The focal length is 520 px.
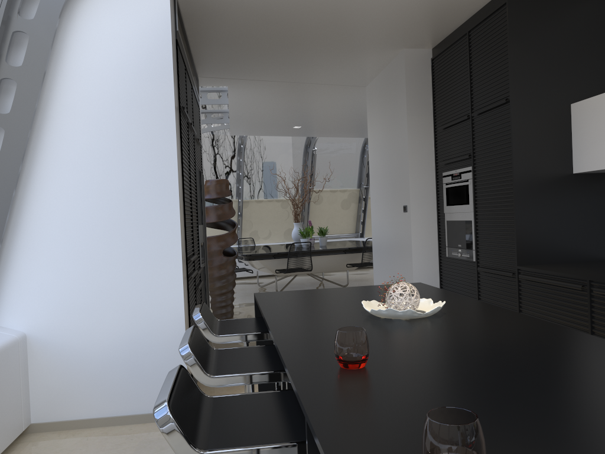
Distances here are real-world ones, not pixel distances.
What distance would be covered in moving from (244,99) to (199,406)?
5.99 m

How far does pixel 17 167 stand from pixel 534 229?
3529 mm

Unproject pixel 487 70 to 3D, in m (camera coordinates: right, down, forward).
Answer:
(1.47, -1.25, 4.16)

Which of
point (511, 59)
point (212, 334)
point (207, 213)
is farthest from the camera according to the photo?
point (207, 213)

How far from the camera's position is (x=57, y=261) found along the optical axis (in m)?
3.31

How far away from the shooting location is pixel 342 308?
7.85ft

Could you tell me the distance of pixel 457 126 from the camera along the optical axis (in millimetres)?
4727

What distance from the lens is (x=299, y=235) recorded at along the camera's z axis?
9452 mm

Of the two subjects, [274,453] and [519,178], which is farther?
[519,178]

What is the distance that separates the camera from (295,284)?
33.5ft

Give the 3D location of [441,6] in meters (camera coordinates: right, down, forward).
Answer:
(1.10, -1.74, 4.14)

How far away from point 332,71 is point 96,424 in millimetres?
4251

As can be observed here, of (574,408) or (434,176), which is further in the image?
(434,176)

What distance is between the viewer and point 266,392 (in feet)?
5.30

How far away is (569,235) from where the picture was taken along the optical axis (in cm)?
390

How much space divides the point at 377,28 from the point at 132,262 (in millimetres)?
2888

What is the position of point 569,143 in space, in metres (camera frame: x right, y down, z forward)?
(1.98, -0.62, 3.89)

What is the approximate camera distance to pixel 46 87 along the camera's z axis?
3286mm

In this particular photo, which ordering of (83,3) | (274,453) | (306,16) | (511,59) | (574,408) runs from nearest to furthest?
(574,408) < (274,453) < (83,3) < (511,59) < (306,16)

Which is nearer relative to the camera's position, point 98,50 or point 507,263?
point 98,50

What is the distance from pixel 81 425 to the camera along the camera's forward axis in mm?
3320

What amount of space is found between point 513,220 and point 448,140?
132 cm

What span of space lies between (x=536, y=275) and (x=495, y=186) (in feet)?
2.70
